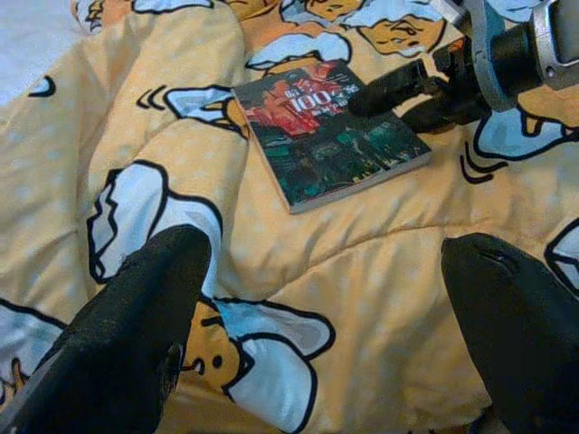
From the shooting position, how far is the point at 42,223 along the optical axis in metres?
0.318

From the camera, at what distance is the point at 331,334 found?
1.050 ft

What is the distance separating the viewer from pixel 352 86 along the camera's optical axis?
0.429 metres

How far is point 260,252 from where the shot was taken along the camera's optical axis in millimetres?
315

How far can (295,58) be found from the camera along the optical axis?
0.504 m

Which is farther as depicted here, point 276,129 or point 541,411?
point 276,129

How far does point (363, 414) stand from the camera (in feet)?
1.094

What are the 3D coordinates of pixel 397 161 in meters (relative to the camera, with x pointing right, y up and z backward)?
(0.097, 0.053, -0.343)

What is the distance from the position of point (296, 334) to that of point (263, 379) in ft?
0.148

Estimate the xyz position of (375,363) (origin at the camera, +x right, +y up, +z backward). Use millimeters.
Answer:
(71, -123, -317)

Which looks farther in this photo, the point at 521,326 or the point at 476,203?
the point at 476,203

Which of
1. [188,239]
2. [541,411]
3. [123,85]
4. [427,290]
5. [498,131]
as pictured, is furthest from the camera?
[123,85]

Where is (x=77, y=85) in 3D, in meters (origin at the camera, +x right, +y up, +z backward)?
(-0.231, 0.144, -0.396)

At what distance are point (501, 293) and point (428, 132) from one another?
1.040ft

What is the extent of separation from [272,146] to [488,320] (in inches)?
12.51

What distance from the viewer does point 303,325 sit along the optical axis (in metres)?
0.322

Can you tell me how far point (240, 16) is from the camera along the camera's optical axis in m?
0.609

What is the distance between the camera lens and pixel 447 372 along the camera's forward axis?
33.2 cm

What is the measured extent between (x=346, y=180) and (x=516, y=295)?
27.1cm

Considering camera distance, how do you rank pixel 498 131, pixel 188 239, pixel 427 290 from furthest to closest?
1. pixel 498 131
2. pixel 427 290
3. pixel 188 239

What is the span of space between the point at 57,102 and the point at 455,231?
1.292 ft

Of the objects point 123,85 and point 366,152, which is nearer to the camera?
point 366,152

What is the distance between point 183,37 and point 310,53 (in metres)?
0.169
